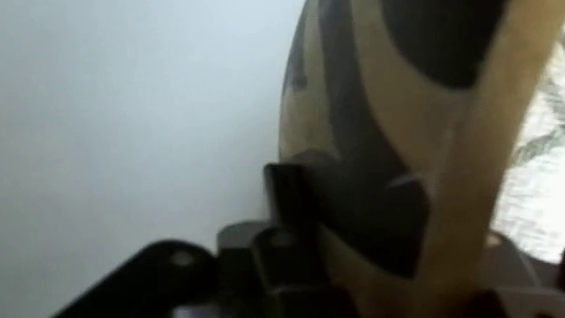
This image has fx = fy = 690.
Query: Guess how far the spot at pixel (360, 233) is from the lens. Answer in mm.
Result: 120 millimeters
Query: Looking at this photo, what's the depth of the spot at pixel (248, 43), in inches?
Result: 17.4 inches
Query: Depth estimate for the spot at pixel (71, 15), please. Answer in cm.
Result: 37.0 centimeters
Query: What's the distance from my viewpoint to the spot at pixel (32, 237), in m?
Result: 0.385 meters
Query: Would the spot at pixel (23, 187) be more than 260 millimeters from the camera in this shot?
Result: yep
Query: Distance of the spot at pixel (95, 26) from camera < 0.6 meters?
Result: yep
